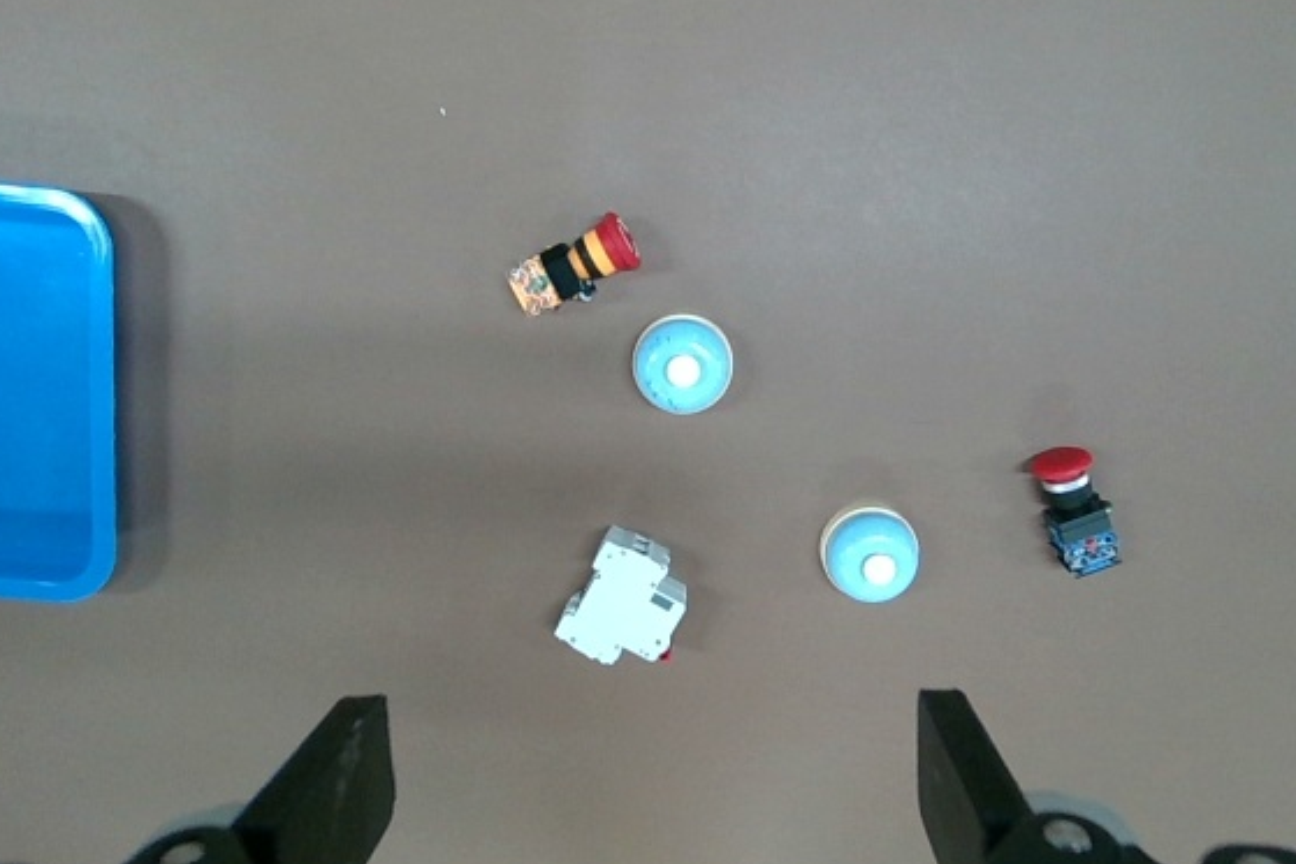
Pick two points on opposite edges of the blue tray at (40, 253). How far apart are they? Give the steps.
Real size ~ 26.0 cm
Edges: (40, 188), (40, 598)
Size in pixels = 598 - 188 = 410 px
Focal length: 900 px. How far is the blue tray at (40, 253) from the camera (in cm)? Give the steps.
Distance from the camera = focal length * real size / size in pixels = 900 * 26.0 / 410 = 57.1 cm
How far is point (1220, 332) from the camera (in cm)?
57.6
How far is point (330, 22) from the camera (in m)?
0.548
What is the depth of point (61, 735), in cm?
62.0
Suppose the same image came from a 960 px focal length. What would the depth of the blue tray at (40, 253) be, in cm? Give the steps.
Distance from the camera = focal length * real size / size in pixels = 960 * 26.0 / 410 = 60.9 cm
